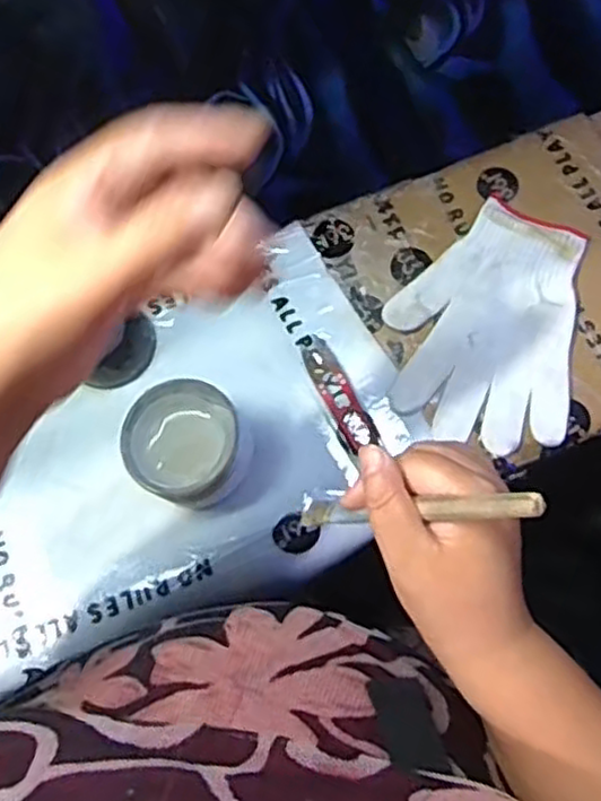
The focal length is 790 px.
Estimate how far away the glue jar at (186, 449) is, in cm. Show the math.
Edge pixels: (182, 378), (183, 505)
Actual size: about 9.1 cm
Apparent size = sqrt((183 - 182)^2 + (505 - 378)^2) = 127 px
Distance = focal length * actual size / apparent size = 790 * 9.1 / 127 = 56.6 cm
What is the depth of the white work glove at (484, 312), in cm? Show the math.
Edge pixels: (493, 198), (494, 457)
Actual size: about 20.0 cm
Apparent size = sqrt((494 - 493)^2 + (457 - 198)^2) = 259 px
Distance = focal length * actual size / apparent size = 790 * 20.0 / 259 = 61.0 cm
